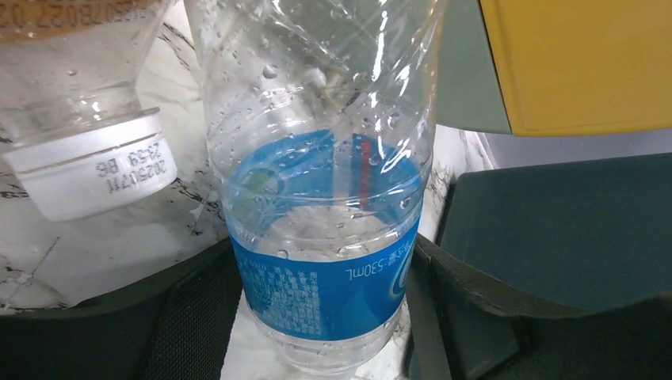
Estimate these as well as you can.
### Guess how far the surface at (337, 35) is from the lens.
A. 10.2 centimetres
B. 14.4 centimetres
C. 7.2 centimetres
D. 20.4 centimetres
C.

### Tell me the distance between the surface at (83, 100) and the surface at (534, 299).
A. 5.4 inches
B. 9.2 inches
A.

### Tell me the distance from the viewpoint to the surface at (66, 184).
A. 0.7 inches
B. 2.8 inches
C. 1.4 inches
B.

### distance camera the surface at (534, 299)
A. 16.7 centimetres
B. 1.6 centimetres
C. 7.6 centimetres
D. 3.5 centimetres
C.

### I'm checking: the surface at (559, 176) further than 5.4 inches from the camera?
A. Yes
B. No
A.

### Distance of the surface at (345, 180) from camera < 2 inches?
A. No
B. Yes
A.

